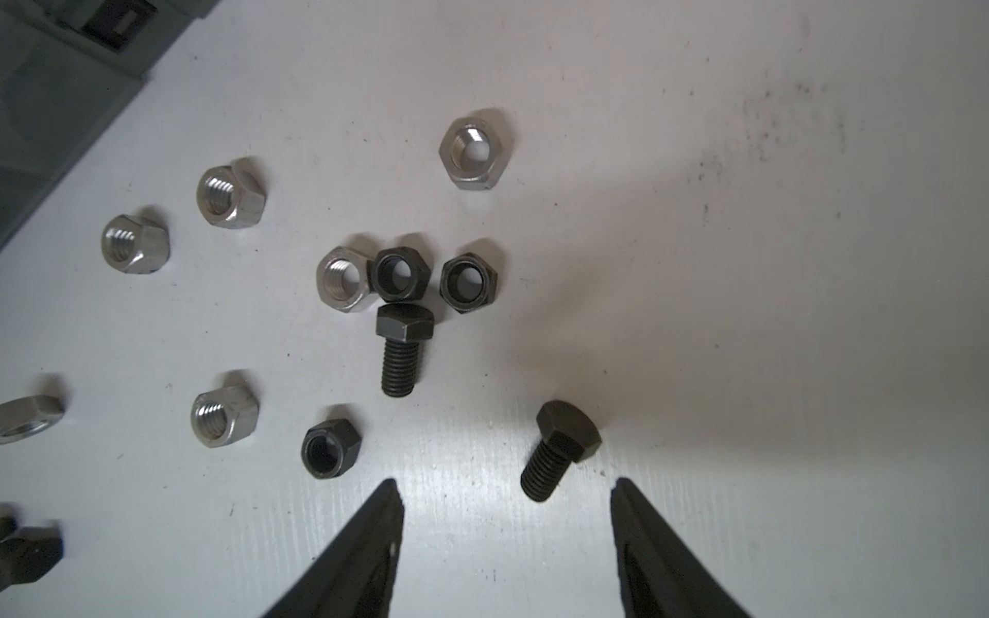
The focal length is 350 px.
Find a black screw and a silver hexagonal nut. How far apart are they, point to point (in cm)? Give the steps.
Black screw: at (572, 439), depth ≈ 12.6 cm
Silver hexagonal nut: at (472, 151), depth ≈ 14.8 cm
Difference in the image plane ≈ 11.3 cm
Depth difference = 14.8 − 12.6 = 2.2 cm
Total distance = √(difference in the image plane² + depth difference²) = √(11.3² + 2.2²) = 11.5 cm
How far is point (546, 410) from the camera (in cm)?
13.8
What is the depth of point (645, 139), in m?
0.14
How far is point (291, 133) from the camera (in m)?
0.17
